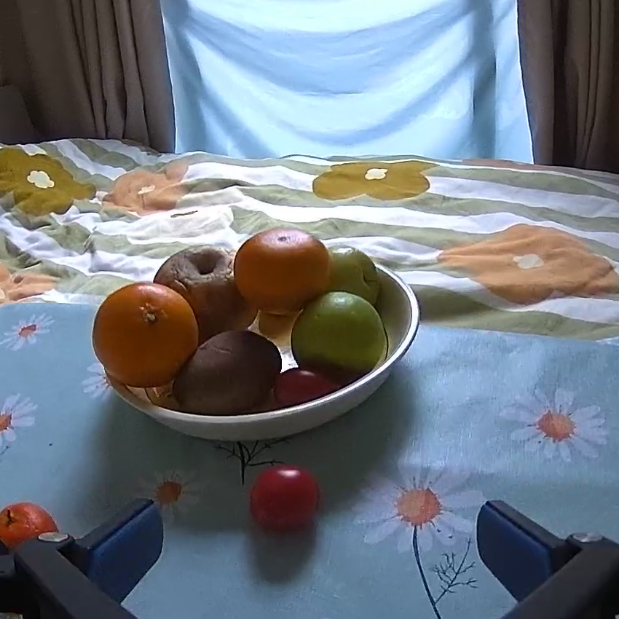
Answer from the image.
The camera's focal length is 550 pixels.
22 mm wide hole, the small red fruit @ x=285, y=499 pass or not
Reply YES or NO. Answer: NO
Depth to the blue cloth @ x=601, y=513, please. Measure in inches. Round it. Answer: about 9 in
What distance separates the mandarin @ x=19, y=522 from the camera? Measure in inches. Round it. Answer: about 9 in
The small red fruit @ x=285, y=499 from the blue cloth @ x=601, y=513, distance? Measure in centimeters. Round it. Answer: about 15 cm
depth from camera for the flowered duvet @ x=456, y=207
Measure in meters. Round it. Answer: about 0.99 m
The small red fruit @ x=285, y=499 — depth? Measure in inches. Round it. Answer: about 9 in
